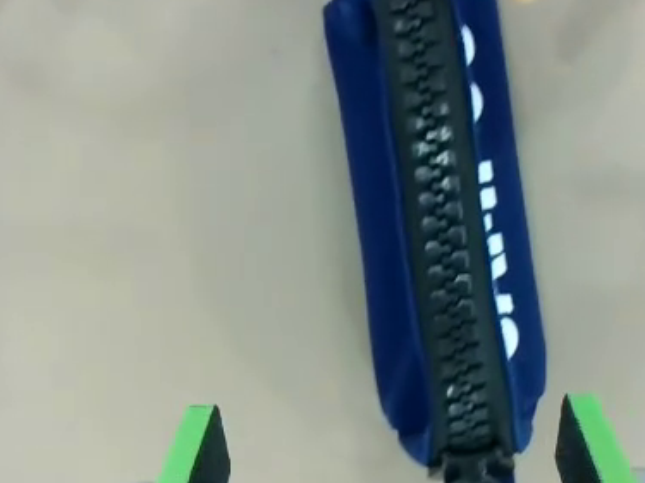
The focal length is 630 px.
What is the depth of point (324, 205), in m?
0.30
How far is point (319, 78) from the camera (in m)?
0.29
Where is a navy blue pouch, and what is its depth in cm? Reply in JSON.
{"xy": [410, 14], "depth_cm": 18.9}
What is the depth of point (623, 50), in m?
0.26
